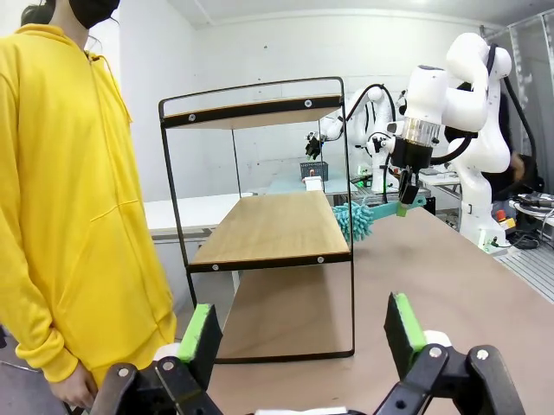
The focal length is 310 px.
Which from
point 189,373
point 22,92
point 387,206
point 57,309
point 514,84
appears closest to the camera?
point 189,373

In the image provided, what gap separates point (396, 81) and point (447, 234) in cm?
326.6

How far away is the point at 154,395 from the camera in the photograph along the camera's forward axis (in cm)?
9.8

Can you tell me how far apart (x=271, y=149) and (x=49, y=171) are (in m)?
3.375

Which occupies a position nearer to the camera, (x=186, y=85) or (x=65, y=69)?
(x=65, y=69)

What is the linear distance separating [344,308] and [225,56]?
11.830 feet

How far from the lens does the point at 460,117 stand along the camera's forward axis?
597 mm

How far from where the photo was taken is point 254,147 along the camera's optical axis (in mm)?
3660

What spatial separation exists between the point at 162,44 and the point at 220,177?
5.762ft

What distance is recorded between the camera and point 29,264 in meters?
0.366

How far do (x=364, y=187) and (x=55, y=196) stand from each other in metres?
2.149

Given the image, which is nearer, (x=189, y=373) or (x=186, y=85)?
(x=189, y=373)

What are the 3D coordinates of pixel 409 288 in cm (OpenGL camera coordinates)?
(25.6, -14.8, -56.2)

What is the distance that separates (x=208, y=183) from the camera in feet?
12.148

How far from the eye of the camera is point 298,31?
10.931 ft

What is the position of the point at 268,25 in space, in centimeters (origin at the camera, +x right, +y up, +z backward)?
(-10.3, 224.8, -331.6)

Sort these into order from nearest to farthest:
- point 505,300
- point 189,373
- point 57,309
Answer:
point 189,373 < point 57,309 < point 505,300

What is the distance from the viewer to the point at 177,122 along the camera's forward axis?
33.4 centimetres

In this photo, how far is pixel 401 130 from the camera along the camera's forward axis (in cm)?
64.8

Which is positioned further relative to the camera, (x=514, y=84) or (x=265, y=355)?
(x=514, y=84)

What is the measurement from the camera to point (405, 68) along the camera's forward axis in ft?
11.113

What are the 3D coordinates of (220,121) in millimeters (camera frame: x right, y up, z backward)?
(-65, 104, -346)

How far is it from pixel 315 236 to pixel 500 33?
4170 millimetres
